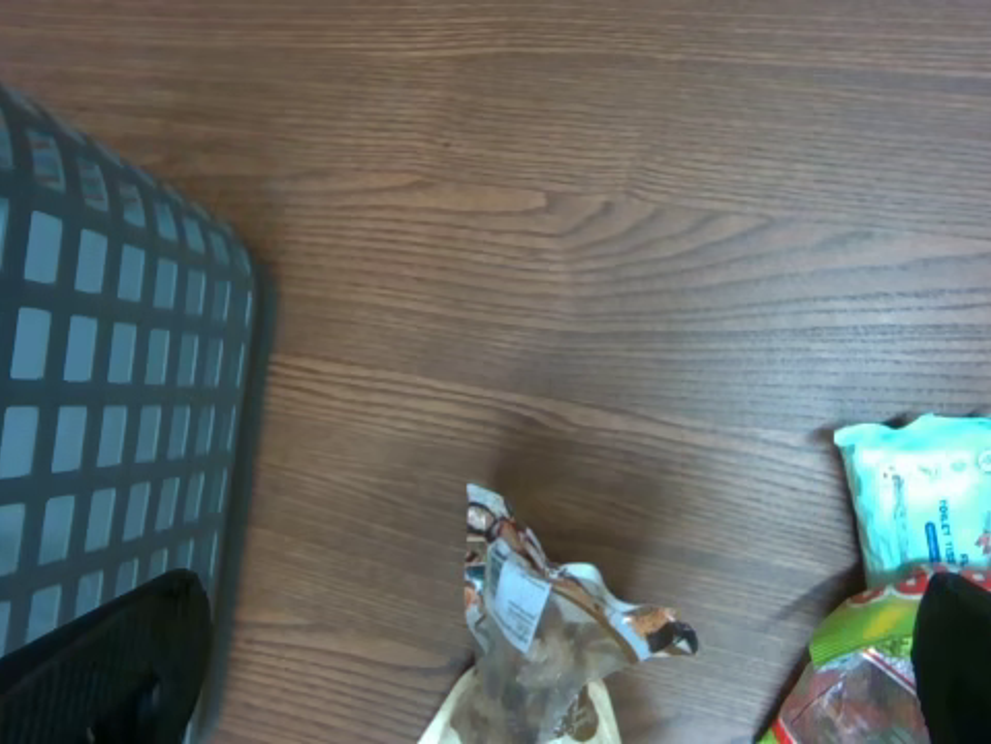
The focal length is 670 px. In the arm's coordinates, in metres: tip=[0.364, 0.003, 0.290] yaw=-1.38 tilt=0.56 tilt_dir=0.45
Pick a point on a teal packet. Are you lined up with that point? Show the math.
Teal packet: pixel (928, 466)
Spot straight below the gripper: (634, 477)
Gap right in the picture ~ 0.144 m
Gap up in the picture ~ 0.010 m
Picture right, in the arm's axes = (cos(yaw), sin(yaw)) = (cos(-1.38), sin(-1.38)) = (0.190, -0.982)
Picture up, in the arm's axes = (-sin(yaw), cos(yaw)) = (0.982, 0.190)
Move = gap right * picture right + gap up * picture up = 0.144 * (0.190, -0.982) + 0.010 * (0.982, 0.190) = (0.037, -0.140) m
Goal = tip + move = (0.364, 0.003) + (0.037, -0.140) = (0.401, -0.137) m
Distance to move = sqrt(0.037**2 + (-0.140)**2) = 0.145 m
Lined up (within 0.02 m)? 0.145 >= 0.02, so no
